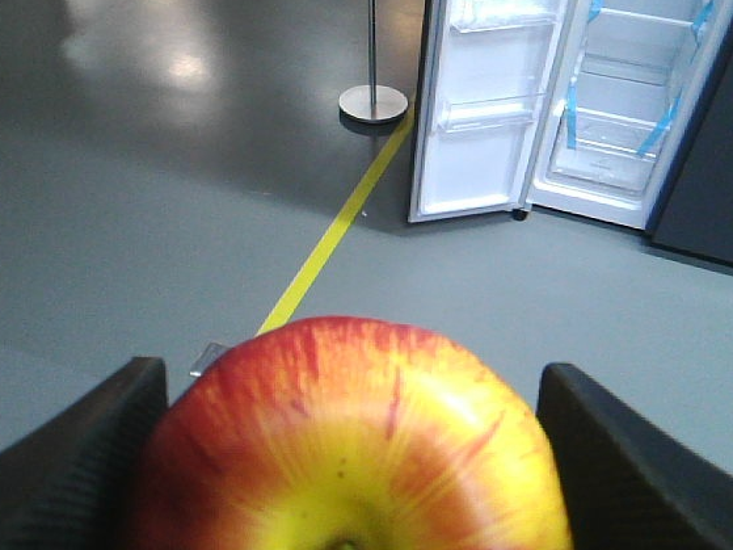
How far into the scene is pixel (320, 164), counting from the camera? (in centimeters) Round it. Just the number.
223

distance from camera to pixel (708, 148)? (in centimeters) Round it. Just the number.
168

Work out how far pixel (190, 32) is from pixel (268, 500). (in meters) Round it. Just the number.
3.24

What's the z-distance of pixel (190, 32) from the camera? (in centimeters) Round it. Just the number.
299

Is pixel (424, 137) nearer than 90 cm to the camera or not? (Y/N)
N

